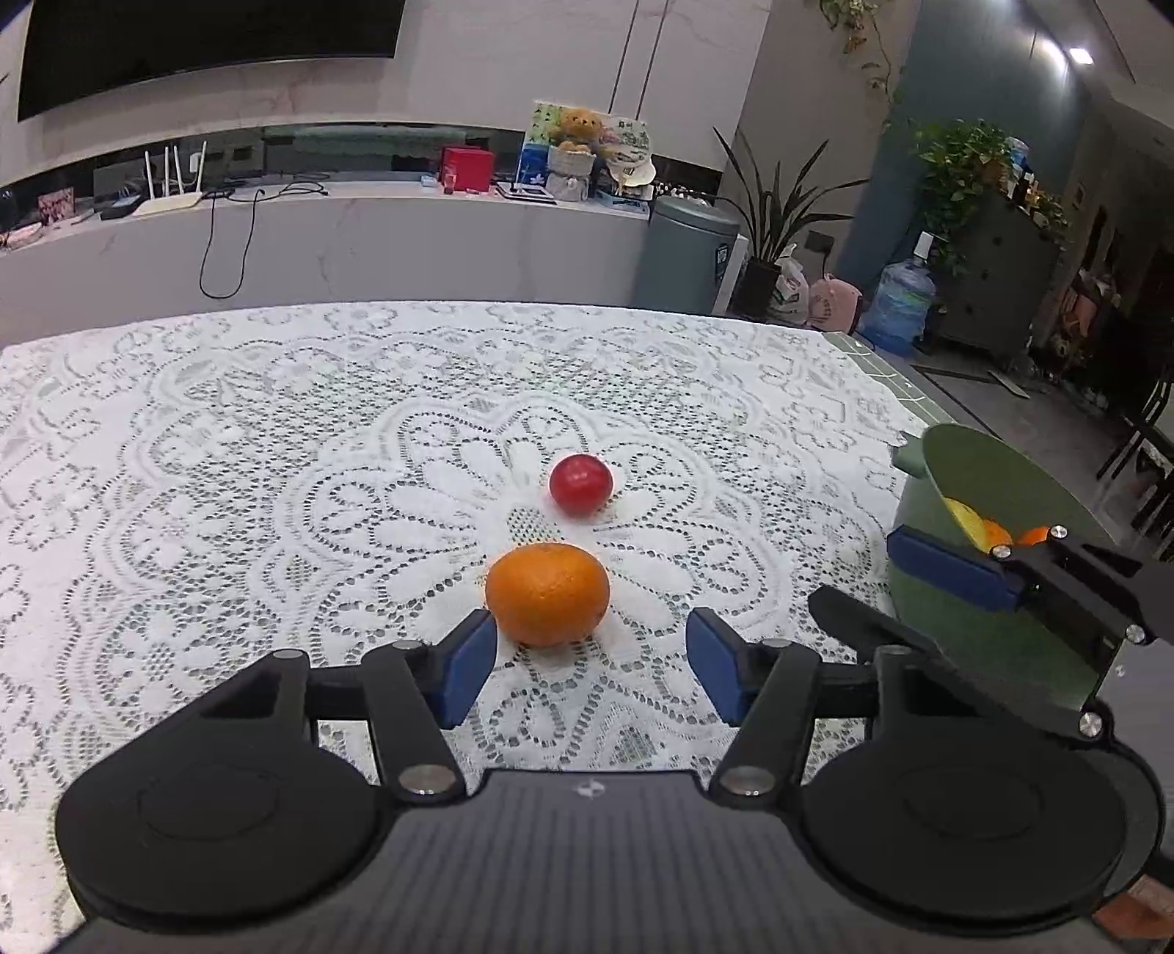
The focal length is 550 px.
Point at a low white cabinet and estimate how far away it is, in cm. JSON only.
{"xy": [367, 235], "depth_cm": 124.3}
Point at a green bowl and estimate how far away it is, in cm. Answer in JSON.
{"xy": [976, 470], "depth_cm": 30.1}
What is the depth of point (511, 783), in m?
0.060
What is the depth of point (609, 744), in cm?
18.4
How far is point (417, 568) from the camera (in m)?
0.227
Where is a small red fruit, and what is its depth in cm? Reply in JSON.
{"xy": [580, 483], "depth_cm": 26.1}
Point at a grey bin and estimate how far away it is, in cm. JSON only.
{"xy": [690, 250], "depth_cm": 137.9}
